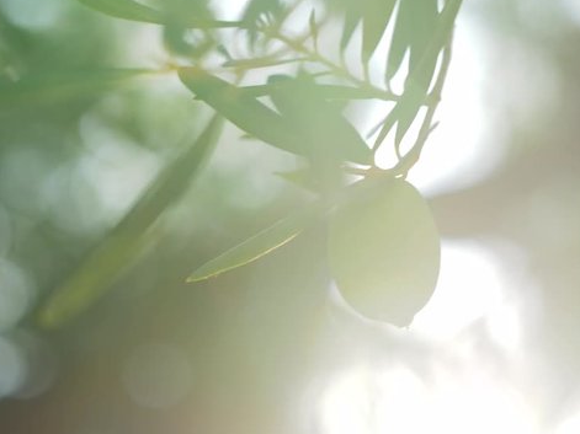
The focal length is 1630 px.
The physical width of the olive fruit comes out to 1.7 centimetres.
